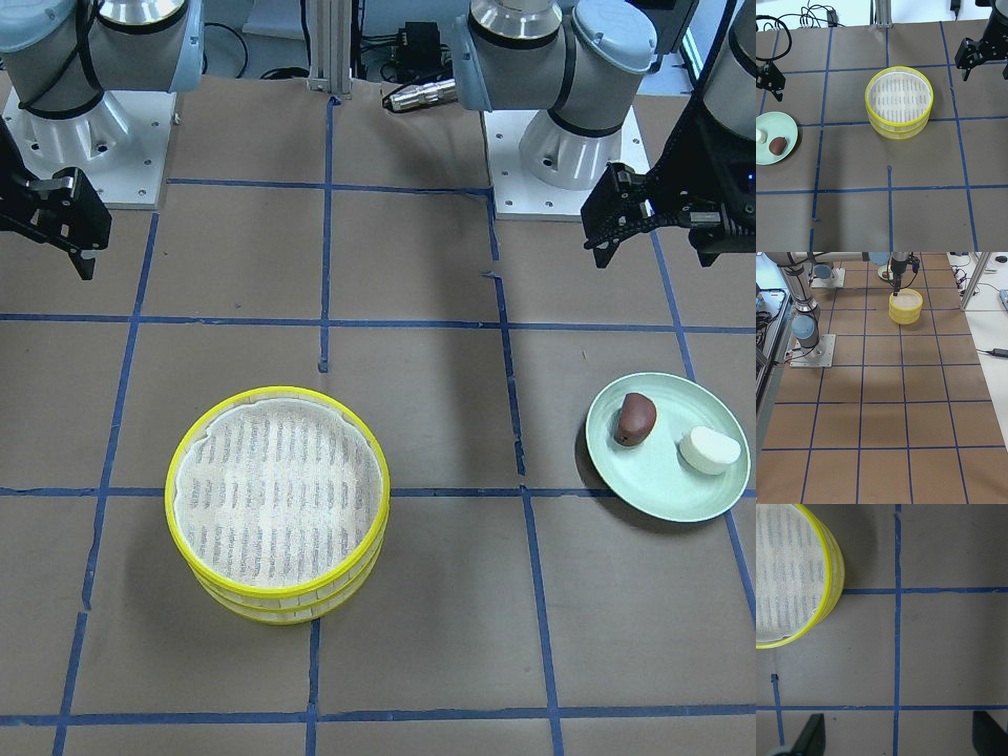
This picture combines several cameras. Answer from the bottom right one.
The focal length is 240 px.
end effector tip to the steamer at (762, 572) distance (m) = 0.306
